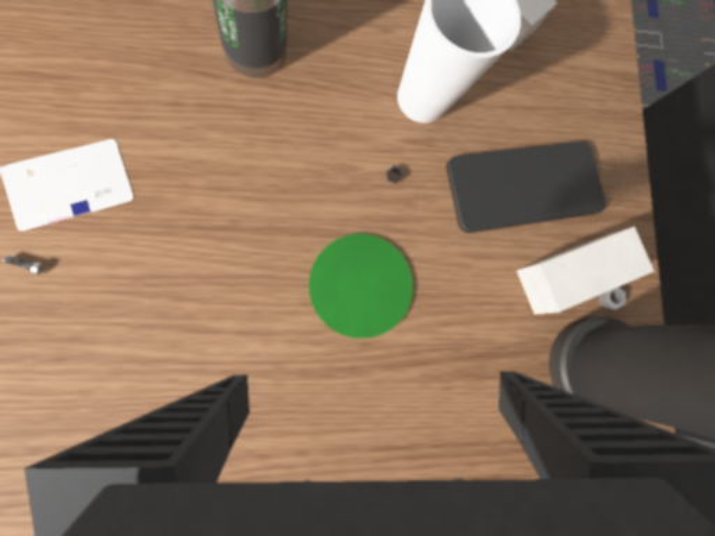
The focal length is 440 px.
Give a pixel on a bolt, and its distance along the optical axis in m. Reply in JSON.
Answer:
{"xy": [25, 264], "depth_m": 0.330}

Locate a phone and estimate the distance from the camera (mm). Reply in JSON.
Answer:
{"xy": [524, 186], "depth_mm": 408}

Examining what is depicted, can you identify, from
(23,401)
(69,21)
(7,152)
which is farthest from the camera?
(69,21)

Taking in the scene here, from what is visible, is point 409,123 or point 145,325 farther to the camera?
point 409,123

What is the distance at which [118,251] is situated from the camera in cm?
34.9

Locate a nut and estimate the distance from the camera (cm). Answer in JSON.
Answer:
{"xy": [394, 169], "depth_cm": 39.3}

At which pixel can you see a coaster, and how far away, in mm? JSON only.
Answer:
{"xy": [360, 286], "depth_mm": 373}

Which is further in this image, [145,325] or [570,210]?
[570,210]

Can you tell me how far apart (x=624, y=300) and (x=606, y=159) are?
0.463ft

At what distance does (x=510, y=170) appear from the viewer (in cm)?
40.8

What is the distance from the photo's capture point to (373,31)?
41.6 centimetres

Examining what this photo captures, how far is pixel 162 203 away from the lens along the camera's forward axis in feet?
1.182

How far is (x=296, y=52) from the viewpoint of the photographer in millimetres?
400

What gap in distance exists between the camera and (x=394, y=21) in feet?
1.381

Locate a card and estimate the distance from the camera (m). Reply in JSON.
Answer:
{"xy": [66, 184], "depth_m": 0.349}

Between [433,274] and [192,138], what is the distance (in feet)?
0.778

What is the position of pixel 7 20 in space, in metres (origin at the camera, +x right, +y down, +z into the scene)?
(-0.287, -0.203, 0.362)

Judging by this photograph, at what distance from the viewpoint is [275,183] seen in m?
0.378

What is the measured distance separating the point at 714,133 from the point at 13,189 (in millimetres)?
879

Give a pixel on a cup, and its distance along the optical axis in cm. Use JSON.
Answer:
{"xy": [450, 64], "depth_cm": 31.1}

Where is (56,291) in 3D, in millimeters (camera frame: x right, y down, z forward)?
(-230, 18, 338)

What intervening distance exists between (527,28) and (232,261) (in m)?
0.339

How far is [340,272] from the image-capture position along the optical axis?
37.2 centimetres
